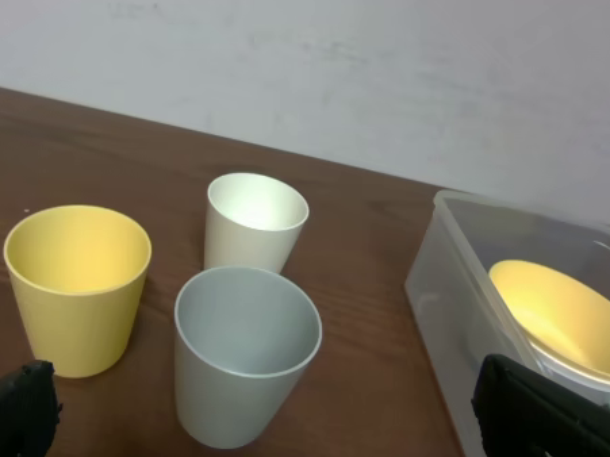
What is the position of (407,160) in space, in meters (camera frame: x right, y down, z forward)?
(0.138, -0.094, 0.620)

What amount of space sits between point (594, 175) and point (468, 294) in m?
0.465

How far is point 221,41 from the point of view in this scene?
20.31 inches

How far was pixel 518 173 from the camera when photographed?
639mm

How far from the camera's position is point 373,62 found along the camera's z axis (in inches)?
21.36

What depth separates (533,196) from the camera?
2.172 feet

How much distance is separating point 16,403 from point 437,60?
1.858 feet

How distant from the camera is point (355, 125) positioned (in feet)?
1.922

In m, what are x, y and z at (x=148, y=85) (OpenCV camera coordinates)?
(-0.201, -0.182, 0.540)

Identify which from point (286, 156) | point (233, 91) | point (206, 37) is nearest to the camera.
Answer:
point (206, 37)

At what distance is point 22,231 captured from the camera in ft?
0.743

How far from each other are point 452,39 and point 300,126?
0.205 m

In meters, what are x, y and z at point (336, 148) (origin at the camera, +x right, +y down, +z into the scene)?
(0.040, -0.109, 0.603)

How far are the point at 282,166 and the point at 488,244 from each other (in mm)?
265

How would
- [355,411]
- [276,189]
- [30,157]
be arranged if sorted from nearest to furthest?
[355,411] < [276,189] < [30,157]

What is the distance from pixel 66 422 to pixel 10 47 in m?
0.489

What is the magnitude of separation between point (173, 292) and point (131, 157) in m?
0.217

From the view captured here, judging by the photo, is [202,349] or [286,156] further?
[286,156]

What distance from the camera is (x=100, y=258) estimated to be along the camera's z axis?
267 millimetres

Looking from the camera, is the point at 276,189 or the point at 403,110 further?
the point at 403,110

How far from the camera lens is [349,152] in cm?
60.8

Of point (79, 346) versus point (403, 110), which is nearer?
point (79, 346)

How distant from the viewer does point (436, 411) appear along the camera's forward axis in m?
0.318
